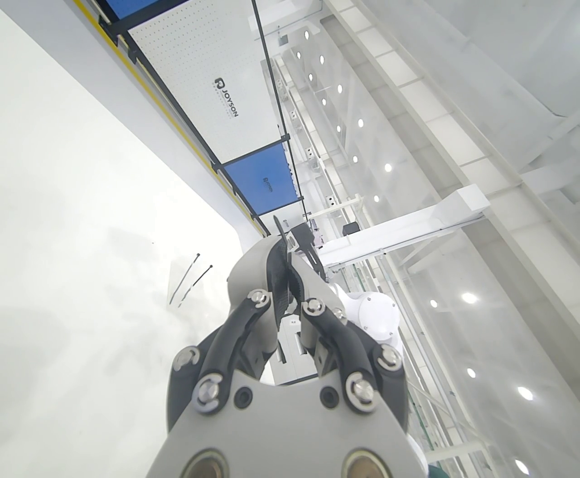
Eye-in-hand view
1. Tell me if the spot at (357, 41) is farther away than the spot at (160, 353).
yep
2. Tell me if the spot at (90, 188) is farther away than the spot at (376, 140).
nope
3. Tell me if the spot at (404, 294) is farther away than the spot at (463, 312).
yep
4. Distance between the spot at (376, 140) and the spot at (90, 188) please
A rough figure will do. Reply in plain English.
The 3D distance between the spot at (376, 140) and the spot at (90, 188) comes to 5.1 metres.
5. Under 1.5 metres from the camera, the spot at (480, 452)?
nope
6. Estimate the true distance between the spot at (480, 452) and the spot at (404, 294). A rough figure will do. Reply in plain English.
The distance from the spot at (480, 452) to the spot at (404, 294) is 2.9 metres.
7. Can you estimate how far the spot at (160, 353) is from the spot at (463, 312)? A rough figure will do. Reply in plain English.
The 3D distance between the spot at (463, 312) and the spot at (160, 353) comes to 4.9 metres.
